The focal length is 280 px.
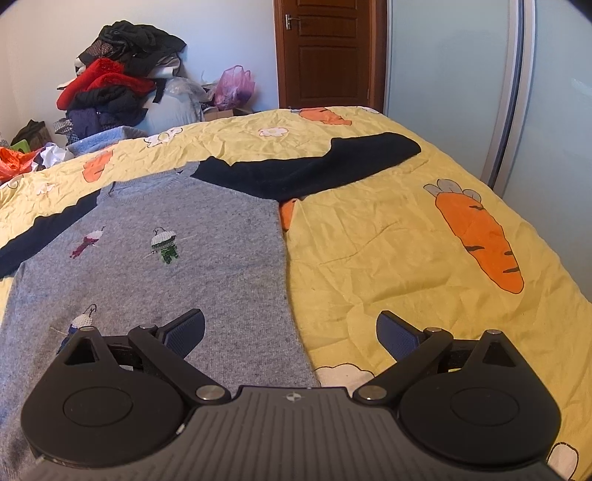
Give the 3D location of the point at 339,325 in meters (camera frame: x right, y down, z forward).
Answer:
(0.041, 0.067, 0.228)

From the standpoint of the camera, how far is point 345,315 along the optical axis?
0.234 meters

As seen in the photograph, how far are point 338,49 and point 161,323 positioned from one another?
8.263 feet

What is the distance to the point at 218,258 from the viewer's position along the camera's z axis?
29.0 centimetres

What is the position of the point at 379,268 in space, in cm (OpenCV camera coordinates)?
(8.9, 2.1, 27.1)

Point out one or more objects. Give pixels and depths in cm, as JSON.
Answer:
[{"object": "sweater", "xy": [155, 252], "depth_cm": 30.4}, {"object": "pale sliding wardrobe panel", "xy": [455, 74], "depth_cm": 70.6}]

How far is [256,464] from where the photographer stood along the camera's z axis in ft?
0.119

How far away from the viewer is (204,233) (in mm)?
324

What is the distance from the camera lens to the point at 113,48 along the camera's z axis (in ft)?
3.749

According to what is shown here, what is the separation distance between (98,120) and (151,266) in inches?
61.64

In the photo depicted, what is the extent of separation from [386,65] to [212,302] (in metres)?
1.389

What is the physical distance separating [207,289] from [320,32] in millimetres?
2421

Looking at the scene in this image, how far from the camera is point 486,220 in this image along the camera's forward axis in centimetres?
31.7

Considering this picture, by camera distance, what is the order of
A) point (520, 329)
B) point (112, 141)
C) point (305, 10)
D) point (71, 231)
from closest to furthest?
point (520, 329) < point (71, 231) < point (112, 141) < point (305, 10)

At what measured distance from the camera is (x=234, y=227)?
32.5 centimetres

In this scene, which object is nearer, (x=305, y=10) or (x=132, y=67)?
(x=132, y=67)

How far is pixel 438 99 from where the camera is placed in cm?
85.7

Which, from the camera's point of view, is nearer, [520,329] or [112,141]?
[520,329]
